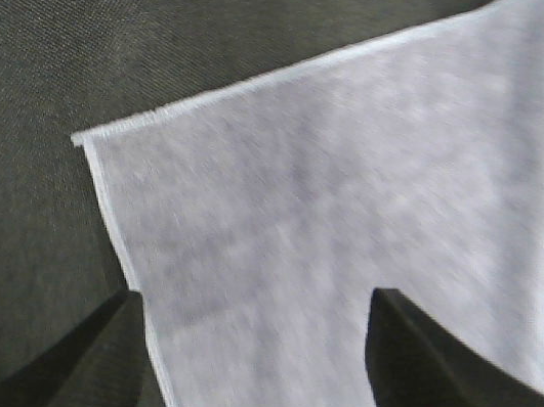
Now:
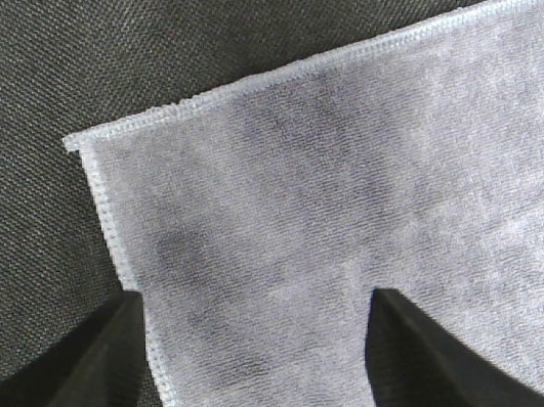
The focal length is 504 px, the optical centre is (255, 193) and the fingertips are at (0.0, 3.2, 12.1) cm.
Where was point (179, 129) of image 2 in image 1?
[156, 130]
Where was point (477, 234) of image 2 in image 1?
[375, 205]
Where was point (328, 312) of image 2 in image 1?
[268, 265]
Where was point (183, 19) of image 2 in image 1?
[159, 54]
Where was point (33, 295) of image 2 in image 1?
[44, 256]
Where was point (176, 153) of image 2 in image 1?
[154, 148]
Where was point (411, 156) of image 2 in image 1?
[325, 149]
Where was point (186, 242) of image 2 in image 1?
[162, 214]
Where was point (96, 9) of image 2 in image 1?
[96, 47]
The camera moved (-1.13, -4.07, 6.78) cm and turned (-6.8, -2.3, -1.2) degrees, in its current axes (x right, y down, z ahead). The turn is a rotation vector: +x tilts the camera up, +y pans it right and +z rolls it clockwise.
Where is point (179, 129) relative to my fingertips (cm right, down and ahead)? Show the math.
Match in image 1: (156, 130)
Lens distortion: small
Without the rotation = (156, 130) rotated by (6.8, 2.3, 1.2) degrees = (177, 67)
Parallax in y = 67 - 129 = -62 px
Pixels from centre = 67 - 193 = -126 px
Depth = (focal length × move down - pixels from centre × move ahead) / parallax = (504 × (-4.07) - (-126) × 6.78) / (-62) = (-2051.28 - (-854.28)) / (-62) = -1197 / (-62) = 19.3 cm
Right of the camera = (x - centre x) × depth / focal length = (179 - 255) × 19.3 / 504 = -2.9 cm
Down from the camera = (y - centre y) × depth / focal length = (129 - 193) × 19.3 / 504 = -2.5 cm
From the fingertips = (right, down, depth) - fingertips = (-2.9, -2.5, 19.3) - (0.0, 3.2, 12.1) = (-2.9, -5.7, 7.2) cm
Would closing now pinch that exact spot? no
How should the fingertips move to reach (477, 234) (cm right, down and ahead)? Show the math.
Match in image 1: (375, 205)
Lens distortion: small
Without the rotation = (375, 205) rotated by (6.8, 2.3, 1.2) degrees = (397, 148)
Parallax in y = 148 - 234 = -86 px
Pixels from centre = 148 - 193 = -45 px
Depth = (focal length × move down - pixels from centre × move ahead) / parallax = (504 × (-4.07) - (-45) × 6.78) / (-86) = (-2051.28 - (-305.1)) / (-86) = -1746.18 / (-86) = 20.3 cm
Right of the camera = (x - centre x) × depth / focal length = (477 - 255) × 20.3 / 504 = 8.9 cm
Down from the camera = (y - centre y) × depth / focal length = (234 - 193) × 20.3 / 504 = 1.7 cm
From the fingertips = (right, down, depth) - fingertips = (8.9, 1.7, 20.3) - (0.0, 3.2, 12.1) = (8.9, -1.5, 8.2) cm
Would closing now pinch that exact spot? no
